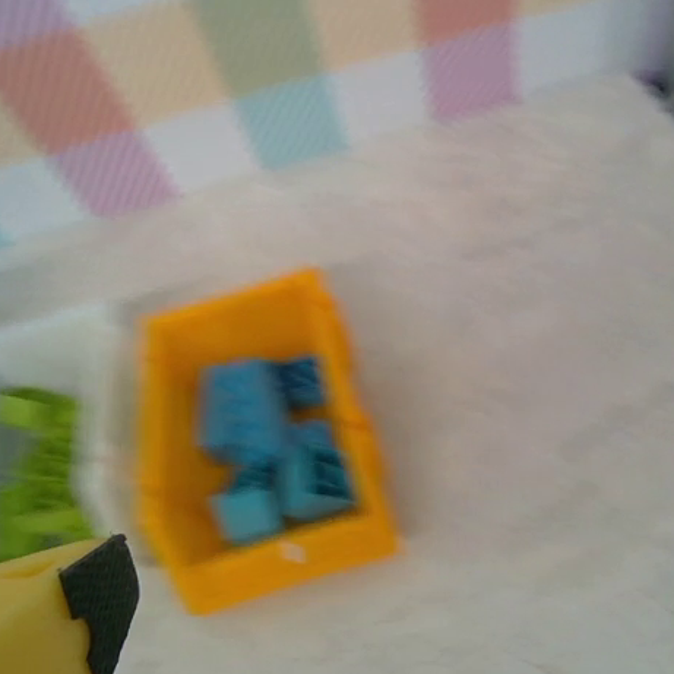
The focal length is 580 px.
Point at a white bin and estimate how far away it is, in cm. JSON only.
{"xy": [70, 351], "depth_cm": 40.2}
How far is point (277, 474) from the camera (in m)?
0.342
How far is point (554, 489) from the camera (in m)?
0.343
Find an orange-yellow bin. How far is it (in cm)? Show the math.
Position in the image: (282, 319)
Edges: (205, 301), (291, 584)
Span in pixels = sqrt((291 - 205)**2 + (584 - 301)**2) = 296 px
Real span ~ 18.0 cm
Depth = focal length * real span / span in pixels = 580 * 18.0 / 296 = 35.3 cm
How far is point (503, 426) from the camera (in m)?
0.372
